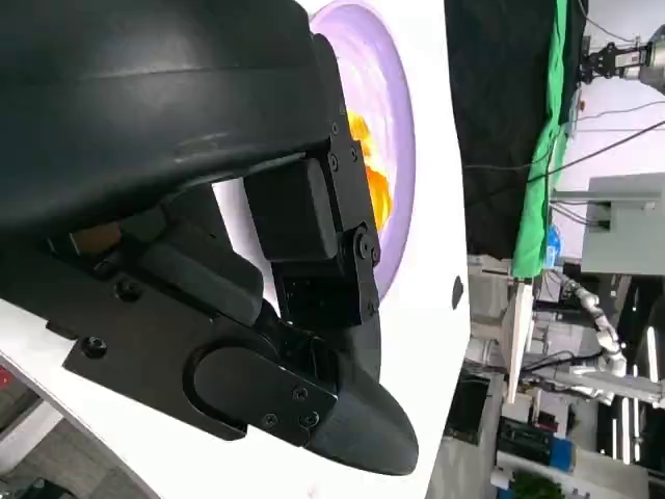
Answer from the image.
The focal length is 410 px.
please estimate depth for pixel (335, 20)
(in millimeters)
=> About 235 millimeters from the camera.
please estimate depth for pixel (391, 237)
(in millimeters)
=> About 330 millimeters from the camera.
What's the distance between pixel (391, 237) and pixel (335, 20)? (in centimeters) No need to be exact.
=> 16 centimeters
